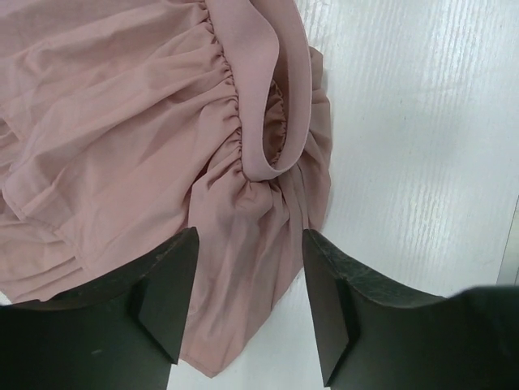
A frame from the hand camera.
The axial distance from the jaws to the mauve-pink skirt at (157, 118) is 4 inches.
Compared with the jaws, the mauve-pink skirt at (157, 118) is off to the left.
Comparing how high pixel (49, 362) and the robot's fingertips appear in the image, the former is lower.
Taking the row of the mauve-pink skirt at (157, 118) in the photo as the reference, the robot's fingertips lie below it.
